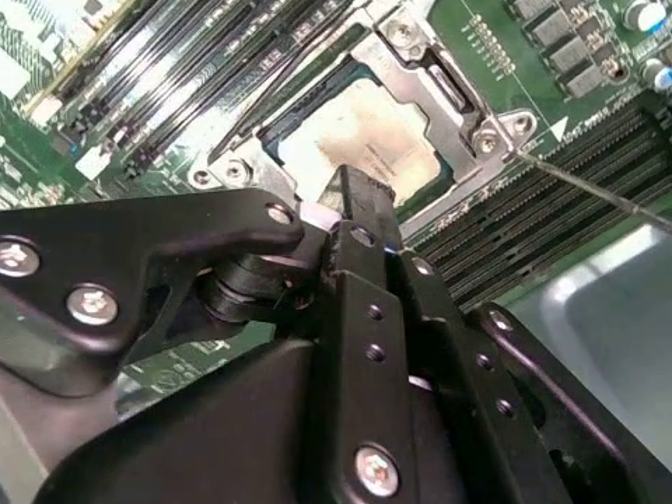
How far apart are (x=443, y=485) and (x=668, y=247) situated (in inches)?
6.43

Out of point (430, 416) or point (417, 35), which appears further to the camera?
point (417, 35)

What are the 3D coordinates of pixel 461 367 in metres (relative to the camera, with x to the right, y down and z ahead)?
(0.021, 0.020, 0.096)

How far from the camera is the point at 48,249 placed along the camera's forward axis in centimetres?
7.5

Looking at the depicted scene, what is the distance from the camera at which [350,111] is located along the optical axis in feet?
0.569

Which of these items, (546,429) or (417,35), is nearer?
(546,429)

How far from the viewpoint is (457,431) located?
0.088 metres

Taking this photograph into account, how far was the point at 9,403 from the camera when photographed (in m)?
0.066

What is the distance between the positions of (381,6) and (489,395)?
0.120 metres

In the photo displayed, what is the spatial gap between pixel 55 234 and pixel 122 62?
0.356ft

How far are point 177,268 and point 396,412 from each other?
0.044 metres

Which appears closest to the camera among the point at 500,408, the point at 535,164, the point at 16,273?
the point at 16,273

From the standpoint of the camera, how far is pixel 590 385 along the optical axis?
0.608 feet

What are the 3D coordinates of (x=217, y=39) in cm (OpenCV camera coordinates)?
(-3.6, -6.5, 16.5)

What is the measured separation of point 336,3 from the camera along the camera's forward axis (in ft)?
0.530

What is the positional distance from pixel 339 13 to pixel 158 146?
0.241 feet

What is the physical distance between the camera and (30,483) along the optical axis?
0.063 meters

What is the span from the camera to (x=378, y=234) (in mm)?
141

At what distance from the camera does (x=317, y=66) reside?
0.170 m

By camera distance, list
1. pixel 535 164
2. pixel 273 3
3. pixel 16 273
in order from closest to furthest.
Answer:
pixel 16 273, pixel 273 3, pixel 535 164

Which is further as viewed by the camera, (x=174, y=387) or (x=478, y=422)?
(x=174, y=387)

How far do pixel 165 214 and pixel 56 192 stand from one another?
0.120m

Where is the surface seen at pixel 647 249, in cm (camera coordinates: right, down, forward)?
(11.4, -0.1, 20.5)
